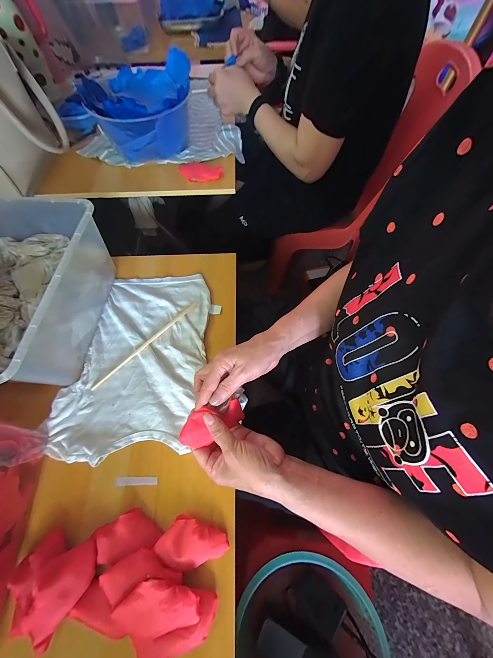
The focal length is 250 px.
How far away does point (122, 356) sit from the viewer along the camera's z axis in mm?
438

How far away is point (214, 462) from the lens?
1.018ft

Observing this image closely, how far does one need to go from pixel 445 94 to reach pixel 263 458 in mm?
882

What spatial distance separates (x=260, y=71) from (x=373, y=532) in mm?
912

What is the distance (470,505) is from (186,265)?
1.682 feet

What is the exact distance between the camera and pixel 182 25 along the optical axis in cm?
98.9

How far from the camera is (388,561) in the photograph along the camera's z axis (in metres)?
0.257

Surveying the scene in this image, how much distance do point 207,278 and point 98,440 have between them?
33.4 cm

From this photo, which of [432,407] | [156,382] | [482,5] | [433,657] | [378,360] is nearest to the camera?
[432,407]

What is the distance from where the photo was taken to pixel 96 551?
31.9cm

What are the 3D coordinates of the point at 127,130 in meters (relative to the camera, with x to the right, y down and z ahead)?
(-0.245, -0.407, 0.516)

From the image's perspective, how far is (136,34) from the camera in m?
0.981

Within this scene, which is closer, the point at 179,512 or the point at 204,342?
the point at 179,512

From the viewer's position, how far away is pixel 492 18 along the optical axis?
4.818ft

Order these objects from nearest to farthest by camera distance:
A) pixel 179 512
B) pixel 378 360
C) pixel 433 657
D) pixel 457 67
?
1. pixel 378 360
2. pixel 179 512
3. pixel 457 67
4. pixel 433 657

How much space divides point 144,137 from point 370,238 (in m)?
0.538

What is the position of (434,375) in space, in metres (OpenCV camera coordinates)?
(0.141, 0.035, 0.188)

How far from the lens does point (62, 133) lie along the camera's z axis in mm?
559

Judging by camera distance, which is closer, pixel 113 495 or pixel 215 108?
pixel 113 495

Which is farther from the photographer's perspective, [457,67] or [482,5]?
[482,5]

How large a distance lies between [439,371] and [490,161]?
0.152 meters

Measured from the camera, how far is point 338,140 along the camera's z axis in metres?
0.523

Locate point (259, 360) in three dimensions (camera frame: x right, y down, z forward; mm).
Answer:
(17, 42, 329)
